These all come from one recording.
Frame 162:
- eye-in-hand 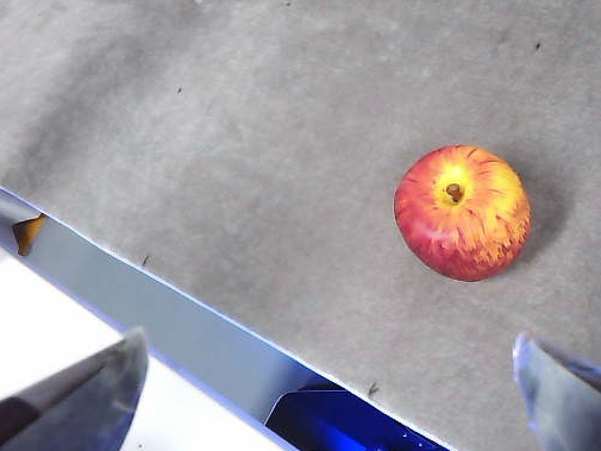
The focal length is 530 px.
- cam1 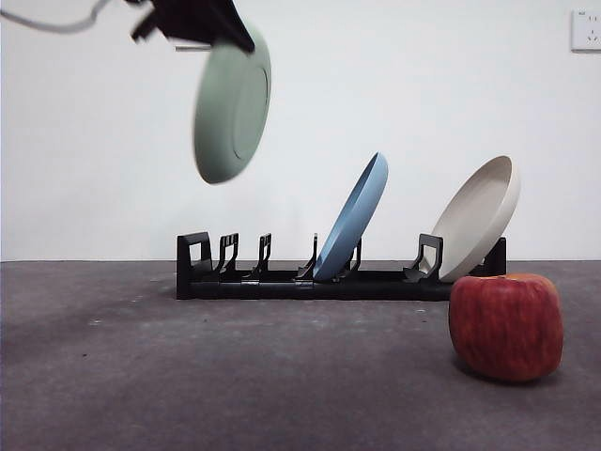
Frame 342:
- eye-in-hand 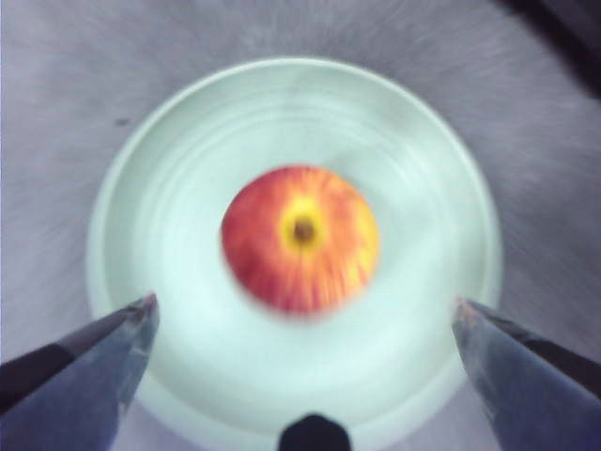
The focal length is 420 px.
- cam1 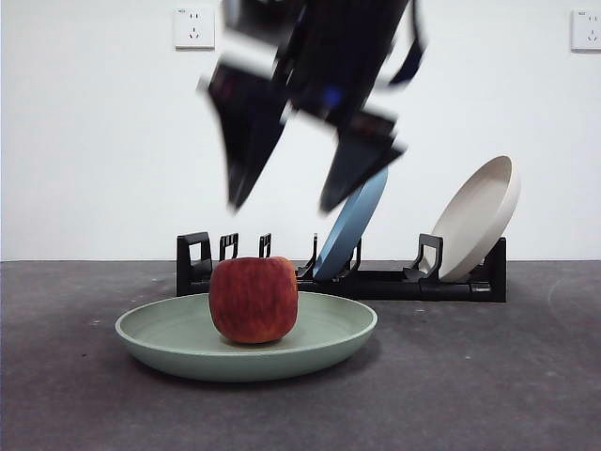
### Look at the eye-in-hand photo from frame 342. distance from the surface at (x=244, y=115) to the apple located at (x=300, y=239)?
Somewhere around 109 millimetres.

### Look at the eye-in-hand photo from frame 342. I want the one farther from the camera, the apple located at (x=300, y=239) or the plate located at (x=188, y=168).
The plate.

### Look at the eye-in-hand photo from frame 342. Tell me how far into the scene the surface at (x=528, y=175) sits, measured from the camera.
Maybe 238 millimetres.

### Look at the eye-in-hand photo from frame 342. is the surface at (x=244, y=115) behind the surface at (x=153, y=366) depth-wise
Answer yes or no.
Yes

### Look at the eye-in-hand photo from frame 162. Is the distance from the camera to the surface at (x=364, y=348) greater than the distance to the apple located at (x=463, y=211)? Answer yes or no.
Yes

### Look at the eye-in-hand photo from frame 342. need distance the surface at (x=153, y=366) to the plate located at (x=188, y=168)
It's about 162 millimetres.

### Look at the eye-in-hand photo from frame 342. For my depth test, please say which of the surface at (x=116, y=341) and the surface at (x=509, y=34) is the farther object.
That's the surface at (x=509, y=34).

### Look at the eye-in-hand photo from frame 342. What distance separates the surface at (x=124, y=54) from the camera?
247 millimetres, roughly.

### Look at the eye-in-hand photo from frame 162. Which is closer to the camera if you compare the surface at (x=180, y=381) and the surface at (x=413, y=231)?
The surface at (x=413, y=231) is closest.

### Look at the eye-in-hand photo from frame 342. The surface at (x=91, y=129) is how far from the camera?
The camera is 244 millimetres from the surface at (x=91, y=129).

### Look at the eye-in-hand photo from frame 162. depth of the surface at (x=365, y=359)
Somewhere near 332 millimetres.

